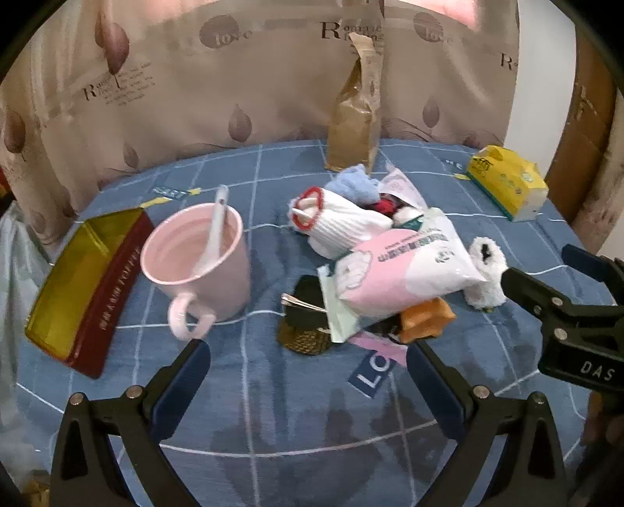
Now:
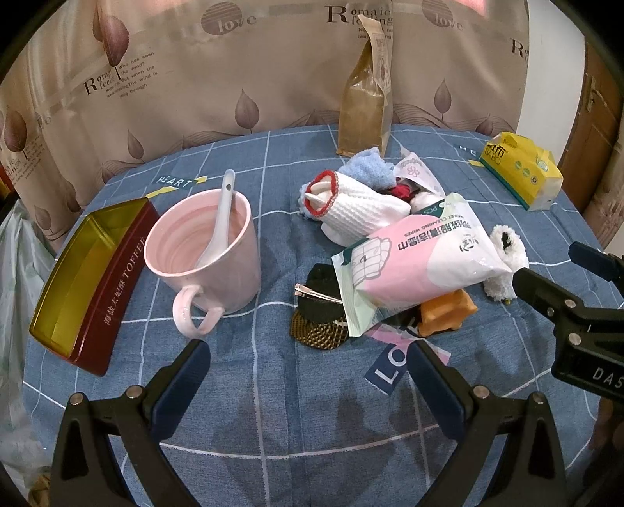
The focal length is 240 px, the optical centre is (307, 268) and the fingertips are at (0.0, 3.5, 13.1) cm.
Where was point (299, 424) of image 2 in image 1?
[286, 424]
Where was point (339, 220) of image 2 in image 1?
[324, 235]
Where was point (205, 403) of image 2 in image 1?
[197, 404]
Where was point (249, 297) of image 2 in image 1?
[239, 305]
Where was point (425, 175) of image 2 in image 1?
[408, 191]
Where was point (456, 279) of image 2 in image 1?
[433, 289]
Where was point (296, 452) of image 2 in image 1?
[284, 451]
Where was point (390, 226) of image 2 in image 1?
[372, 240]
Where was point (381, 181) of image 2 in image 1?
[365, 197]
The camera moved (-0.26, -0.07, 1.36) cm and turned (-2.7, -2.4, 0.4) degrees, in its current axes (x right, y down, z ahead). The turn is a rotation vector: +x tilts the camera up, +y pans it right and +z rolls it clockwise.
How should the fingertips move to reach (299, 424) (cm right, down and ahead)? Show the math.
In image 1: (286, 424)
Lens distortion: too large to triangulate
Depth by eye ≈ 14.4 cm
Right of the camera ≈ -0.6 cm
Down from the camera ≈ 11.1 cm
From the fingertips = (right, down, depth) − fingertips = (-0.6, 11.1, 14.4) − (0.0, 3.5, 13.1) = (-0.6, 7.6, 1.3) cm
Is that point where the fingertips would close? no
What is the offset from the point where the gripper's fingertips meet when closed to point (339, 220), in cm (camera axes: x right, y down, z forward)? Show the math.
In image 1: (324, 235)
Lens distortion: small
Without the rotation = (324, 235) rotated by (2.7, 2.4, -0.4) degrees = (334, 223)
Disparity in x = 334 − 339 = -5 px, too small to triangulate
Depth by eye ≈ 19.6 cm
Right of the camera = (x − centre x) × depth ÷ focal length = (339 − 307) × 19.6 ÷ 240 = 2.6 cm
Down from the camera = (y − centre y) × depth ÷ focal length = (220 − 268) × 19.6 ÷ 240 = -3.9 cm
From the fingertips = (right, down, depth) − fingertips = (2.6, -3.9, 19.6) − (0.0, 3.5, 13.1) = (2.6, -7.4, 6.5) cm
Is that point where the fingertips would close? no
